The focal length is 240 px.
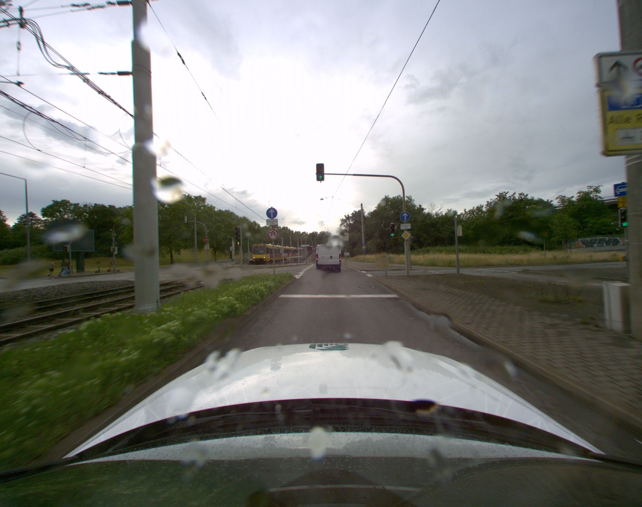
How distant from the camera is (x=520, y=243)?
3644cm

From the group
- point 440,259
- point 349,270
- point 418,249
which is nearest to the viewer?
point 349,270

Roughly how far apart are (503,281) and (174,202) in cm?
5444

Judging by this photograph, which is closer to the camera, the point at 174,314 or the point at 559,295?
the point at 174,314

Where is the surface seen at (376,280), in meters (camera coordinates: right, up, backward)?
(2.69, -1.44, -12.55)

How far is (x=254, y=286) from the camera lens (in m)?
7.34

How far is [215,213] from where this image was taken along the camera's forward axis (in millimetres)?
71814

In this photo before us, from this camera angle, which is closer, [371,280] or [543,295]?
[543,295]

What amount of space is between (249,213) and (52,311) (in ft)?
25.7

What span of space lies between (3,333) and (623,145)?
12.2m

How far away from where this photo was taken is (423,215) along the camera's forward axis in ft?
162

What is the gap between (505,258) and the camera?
21.9m

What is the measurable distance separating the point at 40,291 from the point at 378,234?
44444mm

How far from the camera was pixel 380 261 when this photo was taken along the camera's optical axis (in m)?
31.9

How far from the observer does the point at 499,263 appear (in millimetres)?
21119

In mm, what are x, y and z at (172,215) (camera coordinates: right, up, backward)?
(-30868, 7187, -48484)

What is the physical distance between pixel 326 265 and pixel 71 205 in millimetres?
77833

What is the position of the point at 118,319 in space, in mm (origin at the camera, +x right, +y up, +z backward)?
(-3588, -1154, -4160)

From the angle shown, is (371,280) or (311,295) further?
(371,280)

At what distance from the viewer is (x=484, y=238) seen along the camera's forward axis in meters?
41.0

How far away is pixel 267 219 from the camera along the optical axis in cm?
1276

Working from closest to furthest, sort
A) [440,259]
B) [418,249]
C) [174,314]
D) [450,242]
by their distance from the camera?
[174,314] → [440,259] → [418,249] → [450,242]

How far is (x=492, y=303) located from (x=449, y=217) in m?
41.9
